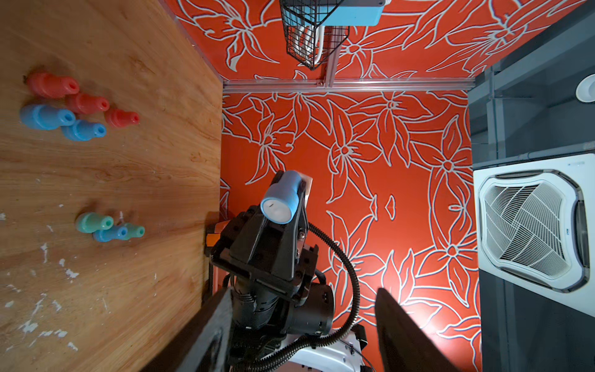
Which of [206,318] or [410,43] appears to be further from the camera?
[410,43]

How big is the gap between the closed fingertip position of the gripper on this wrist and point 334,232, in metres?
0.687

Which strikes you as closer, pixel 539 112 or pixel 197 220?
pixel 197 220

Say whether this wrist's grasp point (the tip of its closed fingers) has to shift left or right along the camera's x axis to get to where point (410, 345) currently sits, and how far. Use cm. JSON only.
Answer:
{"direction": "right", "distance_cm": 3.3}

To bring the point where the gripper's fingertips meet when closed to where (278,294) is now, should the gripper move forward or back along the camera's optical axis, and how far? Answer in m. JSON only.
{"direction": "forward", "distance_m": 0.090}

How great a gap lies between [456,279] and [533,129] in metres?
1.998

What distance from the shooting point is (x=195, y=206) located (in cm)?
56.6

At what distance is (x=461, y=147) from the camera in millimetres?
756

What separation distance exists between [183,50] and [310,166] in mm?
493

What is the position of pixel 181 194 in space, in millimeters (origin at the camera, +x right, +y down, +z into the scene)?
(-289, 33, 503)

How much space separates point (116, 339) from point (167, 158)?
306 millimetres

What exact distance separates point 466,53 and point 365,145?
0.378m

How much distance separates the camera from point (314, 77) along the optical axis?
75.7cm

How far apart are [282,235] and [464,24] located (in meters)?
0.672

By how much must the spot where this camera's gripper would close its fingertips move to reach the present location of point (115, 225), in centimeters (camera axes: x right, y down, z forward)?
(-27.1, 1.2, 20.8)

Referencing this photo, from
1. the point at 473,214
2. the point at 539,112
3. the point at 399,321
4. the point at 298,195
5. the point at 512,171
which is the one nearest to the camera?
the point at 399,321

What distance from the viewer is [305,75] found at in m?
0.749

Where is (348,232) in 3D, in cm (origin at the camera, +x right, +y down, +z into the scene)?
(17.2, 17.7, 75.4)

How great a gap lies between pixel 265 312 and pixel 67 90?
1.031 ft

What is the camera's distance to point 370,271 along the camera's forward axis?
2.404 feet

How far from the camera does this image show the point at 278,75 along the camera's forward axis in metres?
0.744

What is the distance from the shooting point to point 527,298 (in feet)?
6.109

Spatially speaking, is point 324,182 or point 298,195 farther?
point 324,182

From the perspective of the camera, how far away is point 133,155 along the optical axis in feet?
1.194

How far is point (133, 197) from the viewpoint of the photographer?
1.192ft

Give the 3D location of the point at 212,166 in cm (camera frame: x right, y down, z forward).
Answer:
(-28.1, -4.0, 66.0)

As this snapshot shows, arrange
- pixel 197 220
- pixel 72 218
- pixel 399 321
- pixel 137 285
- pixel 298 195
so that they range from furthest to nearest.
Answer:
pixel 197 220 → pixel 137 285 → pixel 72 218 → pixel 298 195 → pixel 399 321
